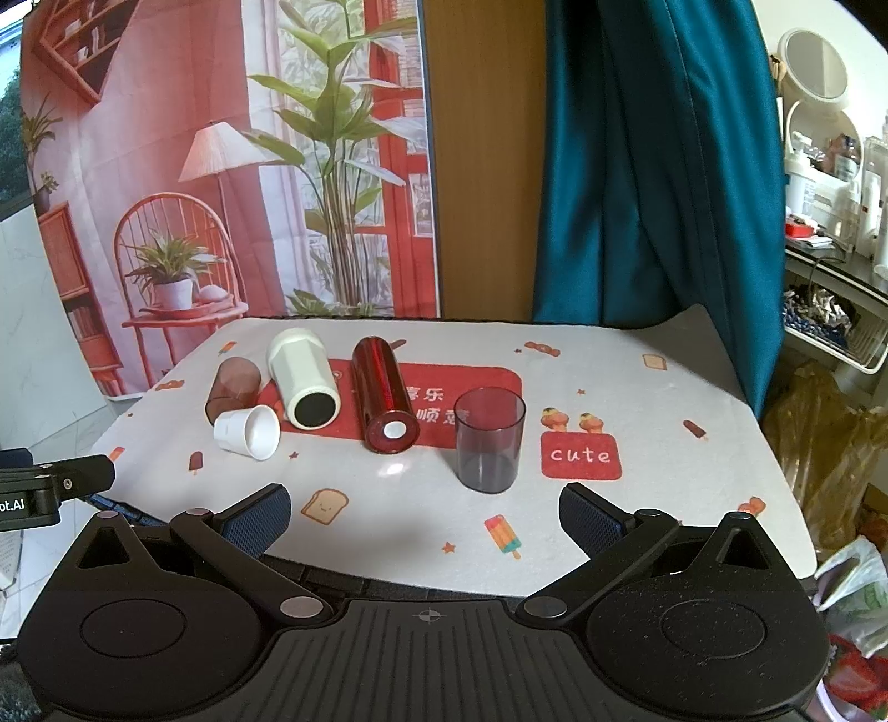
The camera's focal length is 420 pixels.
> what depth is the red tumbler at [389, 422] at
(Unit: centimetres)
about 45.7 cm
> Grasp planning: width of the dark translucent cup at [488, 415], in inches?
about 2.5 in
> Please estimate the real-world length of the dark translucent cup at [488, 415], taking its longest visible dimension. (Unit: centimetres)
about 10.7 cm
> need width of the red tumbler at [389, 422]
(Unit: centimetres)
about 6.3 cm
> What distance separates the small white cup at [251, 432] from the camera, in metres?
about 0.455 m
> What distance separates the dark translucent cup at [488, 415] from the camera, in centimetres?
about 41.1 cm
